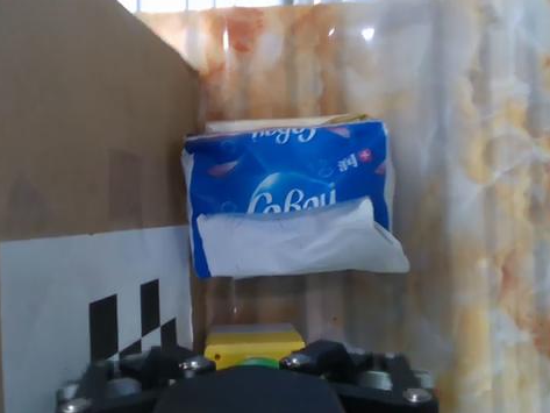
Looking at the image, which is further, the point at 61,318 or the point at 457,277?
the point at 457,277

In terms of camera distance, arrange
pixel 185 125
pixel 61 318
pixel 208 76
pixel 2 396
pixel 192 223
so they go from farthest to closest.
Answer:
pixel 208 76 > pixel 185 125 > pixel 192 223 > pixel 61 318 > pixel 2 396

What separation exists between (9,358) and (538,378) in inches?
16.38

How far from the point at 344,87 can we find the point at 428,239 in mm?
142

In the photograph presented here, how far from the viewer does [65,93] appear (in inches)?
8.67

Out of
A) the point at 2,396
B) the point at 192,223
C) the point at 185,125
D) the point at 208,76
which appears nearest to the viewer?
the point at 2,396

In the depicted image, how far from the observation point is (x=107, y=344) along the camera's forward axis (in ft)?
0.819

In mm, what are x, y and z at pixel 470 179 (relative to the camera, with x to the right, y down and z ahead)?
(161, -22, 441)

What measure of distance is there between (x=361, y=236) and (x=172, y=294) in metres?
0.132

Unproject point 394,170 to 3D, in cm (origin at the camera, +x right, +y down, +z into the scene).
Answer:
(9.8, -3.0, 43.6)

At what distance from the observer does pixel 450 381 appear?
0.438m

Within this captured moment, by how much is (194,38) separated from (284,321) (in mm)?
241

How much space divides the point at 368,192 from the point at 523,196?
0.170 meters

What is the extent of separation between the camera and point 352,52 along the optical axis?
43.3cm

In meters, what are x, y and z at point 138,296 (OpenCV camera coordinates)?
(-0.076, 0.050, 0.291)

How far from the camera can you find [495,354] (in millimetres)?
441

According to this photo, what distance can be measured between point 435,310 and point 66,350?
0.313 metres

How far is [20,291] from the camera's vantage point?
184 mm

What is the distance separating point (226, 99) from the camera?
42.6 centimetres

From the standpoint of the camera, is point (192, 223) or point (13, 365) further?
point (192, 223)

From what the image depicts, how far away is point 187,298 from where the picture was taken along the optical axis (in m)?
0.381

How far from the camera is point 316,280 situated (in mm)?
430
